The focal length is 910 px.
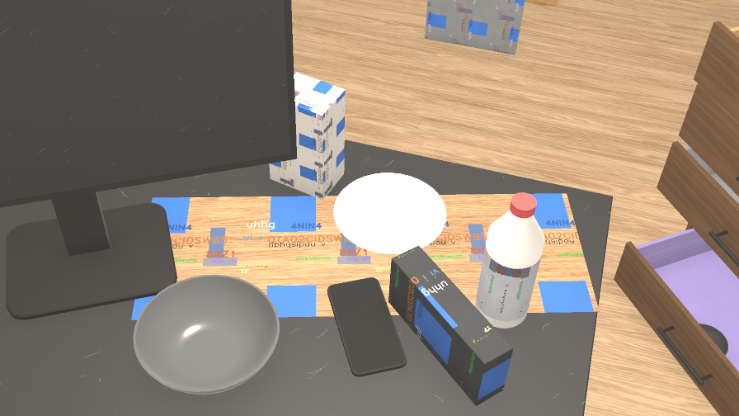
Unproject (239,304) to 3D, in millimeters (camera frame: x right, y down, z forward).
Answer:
(-168, 124, 1173)

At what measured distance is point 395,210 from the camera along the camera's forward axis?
1.328 m

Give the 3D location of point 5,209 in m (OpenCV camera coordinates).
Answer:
(-0.527, 0.002, 1.314)

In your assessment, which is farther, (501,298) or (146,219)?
(146,219)

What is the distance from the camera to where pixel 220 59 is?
42.13 inches

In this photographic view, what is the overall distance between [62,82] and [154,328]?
1.056 feet

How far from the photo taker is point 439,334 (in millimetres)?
1117

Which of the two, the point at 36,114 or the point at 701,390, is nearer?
the point at 36,114

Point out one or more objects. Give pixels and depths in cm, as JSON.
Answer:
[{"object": "plate", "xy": [389, 213], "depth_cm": 132.4}, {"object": "bowl", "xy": [206, 333], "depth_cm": 116.4}, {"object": "box", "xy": [315, 139], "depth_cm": 126.5}]

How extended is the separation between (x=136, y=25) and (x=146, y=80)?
3.02 inches

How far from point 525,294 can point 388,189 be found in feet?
0.978

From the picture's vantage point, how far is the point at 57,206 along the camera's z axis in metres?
1.173

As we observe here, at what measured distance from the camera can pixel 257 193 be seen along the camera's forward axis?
1351 mm

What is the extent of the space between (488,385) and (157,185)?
587 mm

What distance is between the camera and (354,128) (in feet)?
8.145

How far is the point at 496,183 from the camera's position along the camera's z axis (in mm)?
1382

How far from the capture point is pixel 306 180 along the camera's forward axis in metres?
1.333
